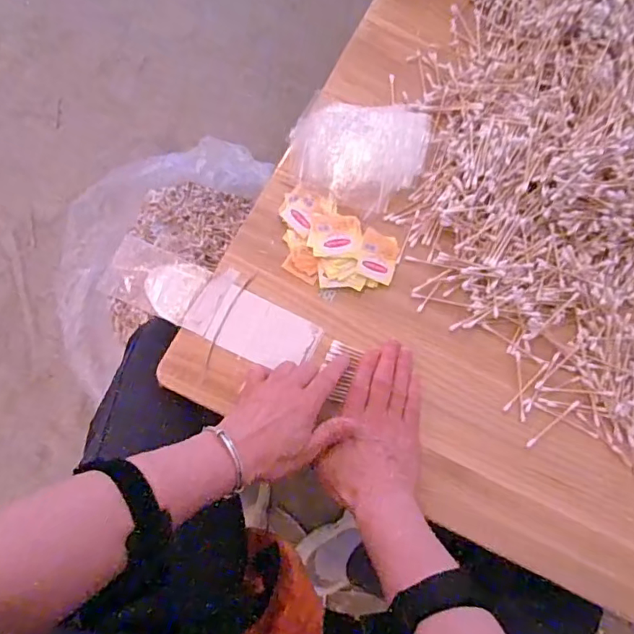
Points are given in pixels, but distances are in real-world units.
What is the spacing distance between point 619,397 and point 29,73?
4.577 feet

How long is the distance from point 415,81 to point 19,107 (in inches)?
41.26

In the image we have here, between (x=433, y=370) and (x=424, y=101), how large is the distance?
1.023 feet

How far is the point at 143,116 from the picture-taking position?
116.8cm

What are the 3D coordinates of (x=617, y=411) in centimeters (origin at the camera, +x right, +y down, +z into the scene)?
(29.8, 9.4, 50.9)

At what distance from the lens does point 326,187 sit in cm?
55.3

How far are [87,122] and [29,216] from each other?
0.852 ft

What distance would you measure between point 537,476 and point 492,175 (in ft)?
1.009

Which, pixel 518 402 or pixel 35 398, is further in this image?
pixel 35 398

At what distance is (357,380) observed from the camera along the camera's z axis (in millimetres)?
496

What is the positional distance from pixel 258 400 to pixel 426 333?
0.190m

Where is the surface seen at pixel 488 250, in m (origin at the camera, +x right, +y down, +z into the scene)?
(0.181, -0.071, 0.543)

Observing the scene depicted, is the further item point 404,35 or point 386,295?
point 404,35

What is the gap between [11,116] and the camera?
1220 mm

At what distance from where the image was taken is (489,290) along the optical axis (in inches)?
20.96

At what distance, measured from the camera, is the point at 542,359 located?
525 mm

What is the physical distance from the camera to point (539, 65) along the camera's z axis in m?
0.578

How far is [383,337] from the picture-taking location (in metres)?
0.524

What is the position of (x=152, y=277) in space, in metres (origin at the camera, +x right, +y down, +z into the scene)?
(-0.167, -0.040, 0.521)

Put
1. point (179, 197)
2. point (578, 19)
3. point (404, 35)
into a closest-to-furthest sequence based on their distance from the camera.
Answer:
point (578, 19) < point (404, 35) < point (179, 197)

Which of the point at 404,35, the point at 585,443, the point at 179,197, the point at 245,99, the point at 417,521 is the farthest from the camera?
the point at 245,99

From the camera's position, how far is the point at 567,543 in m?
0.490

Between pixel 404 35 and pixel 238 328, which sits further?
pixel 404 35
